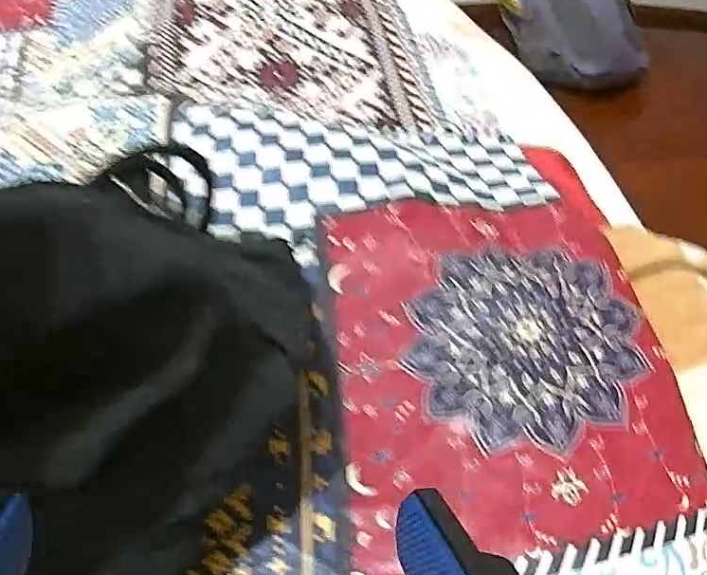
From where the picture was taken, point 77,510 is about 15.3 cm away.
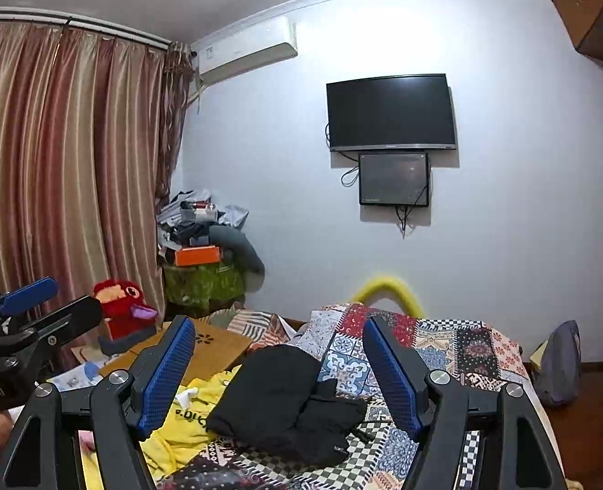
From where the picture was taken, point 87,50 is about 108.6 cm away.
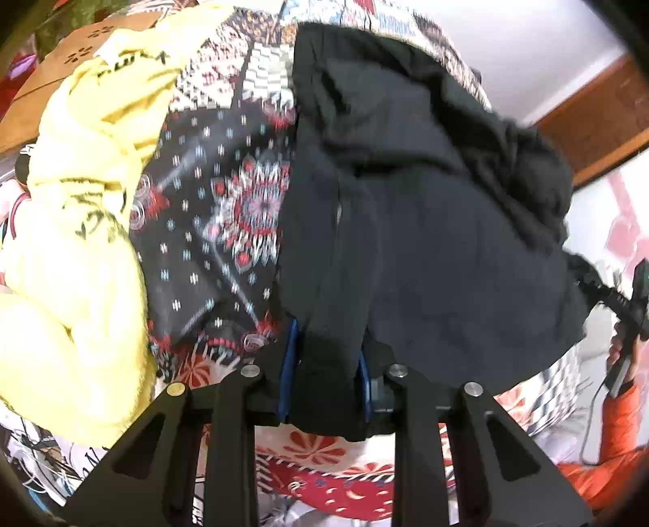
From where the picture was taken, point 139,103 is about 15.8 cm away.
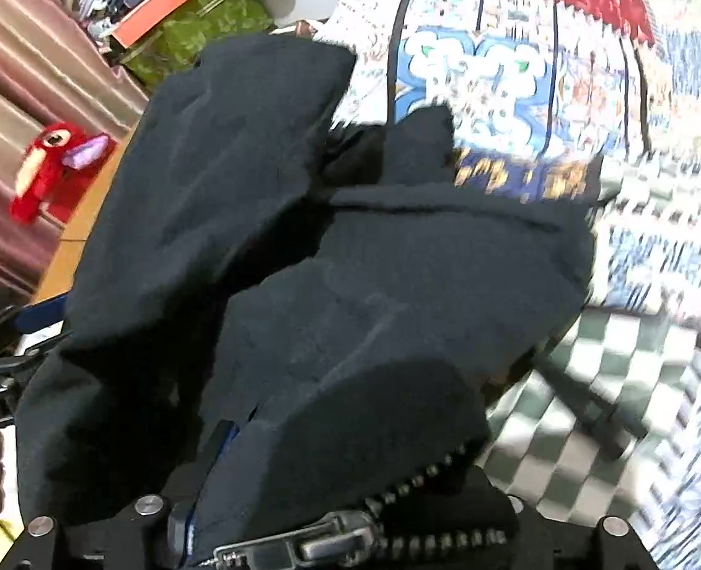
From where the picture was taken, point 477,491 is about 7.2 cm away.
